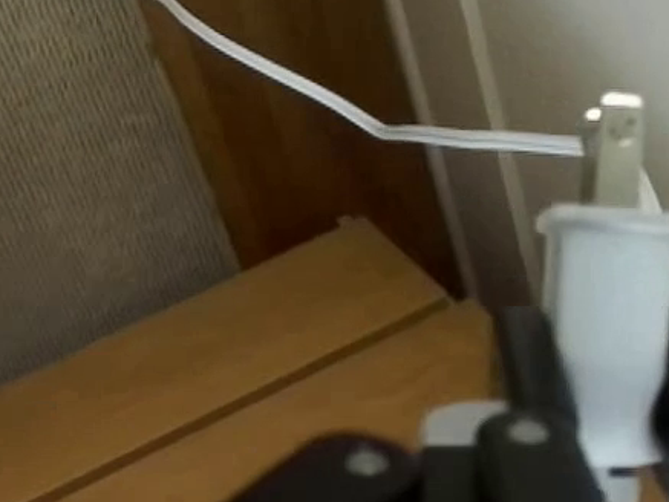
the white plug seen at (616, 346) observed depth:
0.15 m
3D dist pixel (455, 6) to pixel (323, 166):
0.28 m
camera depth of pixel (323, 166):
1.25 m
estimated depth of pixel (515, 182):
1.11 m
the white plug seen at (616, 346)–pixel (34, 237) distance:
1.07 m
pixel (355, 397) distance from viewpoint:
0.89 m
pixel (205, 22) depth:
1.16 m
